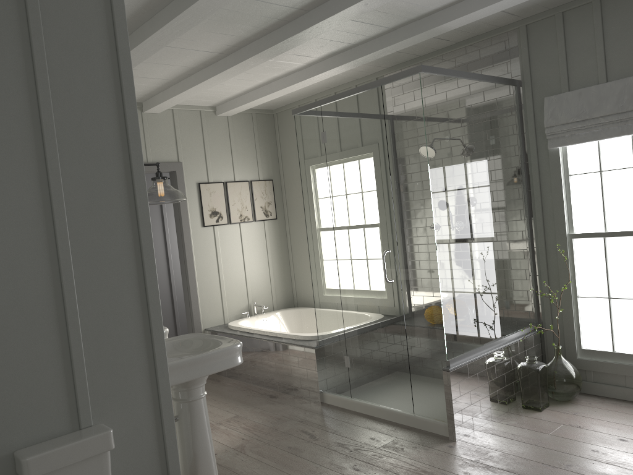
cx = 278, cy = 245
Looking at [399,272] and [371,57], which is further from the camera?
[371,57]

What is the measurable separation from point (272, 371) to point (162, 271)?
2562 mm

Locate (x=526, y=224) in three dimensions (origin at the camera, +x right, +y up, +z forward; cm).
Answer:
(189, 16, 417)

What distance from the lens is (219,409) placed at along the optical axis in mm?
4531

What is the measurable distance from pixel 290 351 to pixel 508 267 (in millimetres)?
1848

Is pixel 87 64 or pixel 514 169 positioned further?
pixel 514 169

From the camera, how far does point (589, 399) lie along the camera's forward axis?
389 centimetres

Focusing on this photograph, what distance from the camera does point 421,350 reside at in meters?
3.62

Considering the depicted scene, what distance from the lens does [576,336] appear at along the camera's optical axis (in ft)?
13.2

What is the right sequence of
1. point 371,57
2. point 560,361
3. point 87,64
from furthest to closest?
point 371,57 → point 560,361 → point 87,64

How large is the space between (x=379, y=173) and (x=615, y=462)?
2160 mm

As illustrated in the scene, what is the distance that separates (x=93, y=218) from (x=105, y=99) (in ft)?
1.60

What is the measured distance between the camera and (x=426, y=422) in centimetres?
363

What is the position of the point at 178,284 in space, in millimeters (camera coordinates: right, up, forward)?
(-1269, -487, 6978)

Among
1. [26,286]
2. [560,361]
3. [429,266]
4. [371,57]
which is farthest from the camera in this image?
[371,57]

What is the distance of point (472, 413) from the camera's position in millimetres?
3554

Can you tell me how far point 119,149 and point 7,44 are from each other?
0.54 meters

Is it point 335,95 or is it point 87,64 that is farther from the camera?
point 335,95

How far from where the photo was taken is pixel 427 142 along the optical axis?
342cm

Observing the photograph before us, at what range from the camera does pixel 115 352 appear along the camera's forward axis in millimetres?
2208

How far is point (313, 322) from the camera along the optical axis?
19.3 ft

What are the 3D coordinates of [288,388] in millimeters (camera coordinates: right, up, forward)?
(86, -1227, 4701)

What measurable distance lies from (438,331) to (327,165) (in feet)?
4.78
